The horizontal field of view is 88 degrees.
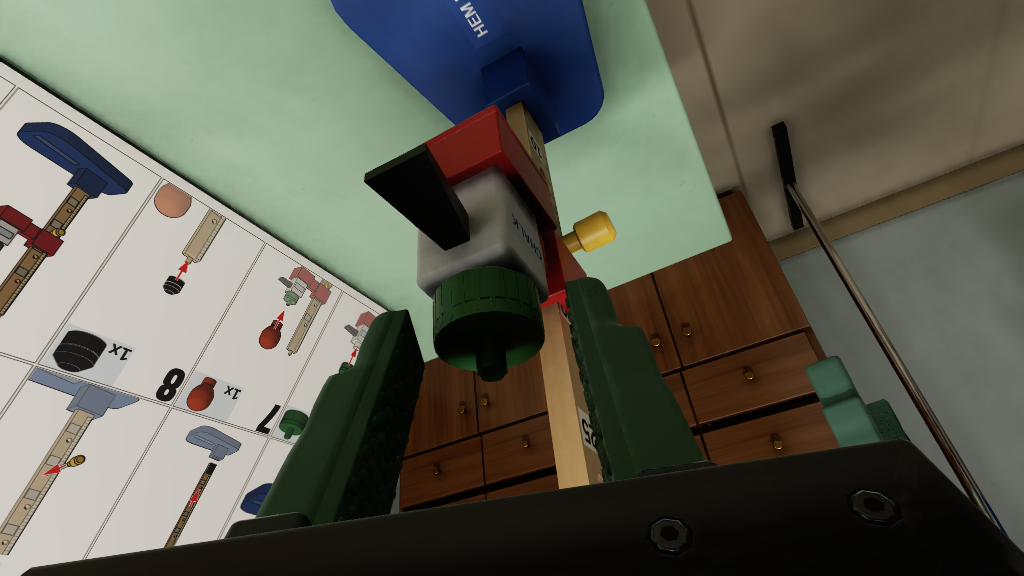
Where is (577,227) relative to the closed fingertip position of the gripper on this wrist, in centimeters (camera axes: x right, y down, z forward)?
(3.3, -3.6, 7.0)

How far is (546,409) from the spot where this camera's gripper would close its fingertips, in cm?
133.3

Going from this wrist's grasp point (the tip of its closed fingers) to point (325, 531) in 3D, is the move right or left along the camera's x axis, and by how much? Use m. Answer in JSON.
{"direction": "left", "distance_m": 0.017}

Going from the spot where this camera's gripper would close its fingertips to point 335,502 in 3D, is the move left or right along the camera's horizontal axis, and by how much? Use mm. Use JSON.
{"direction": "left", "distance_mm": 23}

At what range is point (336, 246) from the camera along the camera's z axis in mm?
434

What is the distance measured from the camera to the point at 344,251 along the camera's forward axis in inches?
17.34

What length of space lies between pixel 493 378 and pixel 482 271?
1.11 inches

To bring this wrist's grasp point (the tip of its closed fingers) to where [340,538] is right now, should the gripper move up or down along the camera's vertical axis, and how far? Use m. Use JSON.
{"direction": "down", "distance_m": 0.019}

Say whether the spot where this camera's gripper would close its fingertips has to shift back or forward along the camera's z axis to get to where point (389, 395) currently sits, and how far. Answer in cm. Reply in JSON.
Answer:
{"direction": "back", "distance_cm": 3.3}

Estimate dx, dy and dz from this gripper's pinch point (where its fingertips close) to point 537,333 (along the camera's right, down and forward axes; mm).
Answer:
(12, 2, -11)

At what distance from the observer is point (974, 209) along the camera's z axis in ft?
4.920

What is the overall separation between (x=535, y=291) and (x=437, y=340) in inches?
1.17

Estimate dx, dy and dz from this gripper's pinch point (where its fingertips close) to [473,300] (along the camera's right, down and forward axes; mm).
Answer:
(-4, -7, -18)

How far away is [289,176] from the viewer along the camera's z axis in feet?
1.218

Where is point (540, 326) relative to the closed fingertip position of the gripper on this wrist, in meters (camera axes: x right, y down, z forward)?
(0.013, 0.000, -0.013)

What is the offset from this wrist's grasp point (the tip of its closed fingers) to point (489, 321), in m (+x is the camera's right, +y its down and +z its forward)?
(0.000, -0.002, -0.017)

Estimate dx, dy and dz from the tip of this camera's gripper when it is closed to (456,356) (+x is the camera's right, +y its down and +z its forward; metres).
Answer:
(-0.010, 0.008, -0.005)

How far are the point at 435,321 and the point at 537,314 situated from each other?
2.7 cm

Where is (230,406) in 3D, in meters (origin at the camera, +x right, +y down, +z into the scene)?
(-0.210, 0.088, 0.395)

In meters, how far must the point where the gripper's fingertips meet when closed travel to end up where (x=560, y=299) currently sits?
0.053
